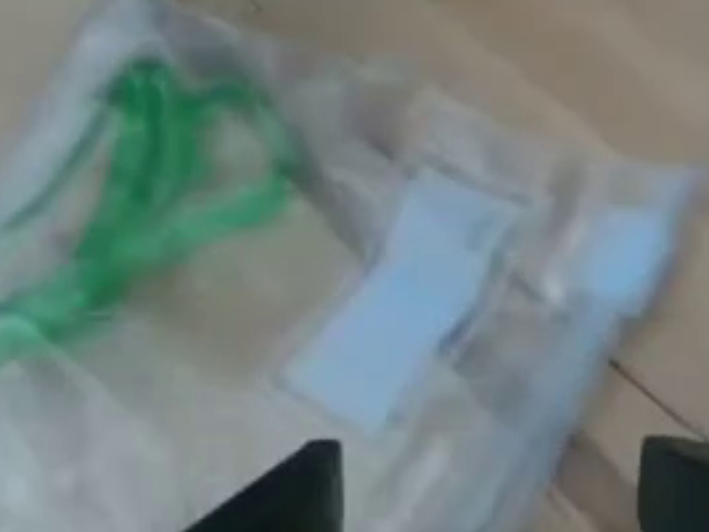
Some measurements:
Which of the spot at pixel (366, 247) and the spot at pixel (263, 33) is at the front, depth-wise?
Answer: The spot at pixel (366, 247)
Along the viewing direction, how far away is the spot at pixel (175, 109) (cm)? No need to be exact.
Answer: 20 centimetres
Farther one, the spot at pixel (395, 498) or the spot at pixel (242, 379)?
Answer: The spot at pixel (242, 379)
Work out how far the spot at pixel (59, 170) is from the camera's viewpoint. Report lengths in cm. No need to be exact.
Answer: 21 centimetres
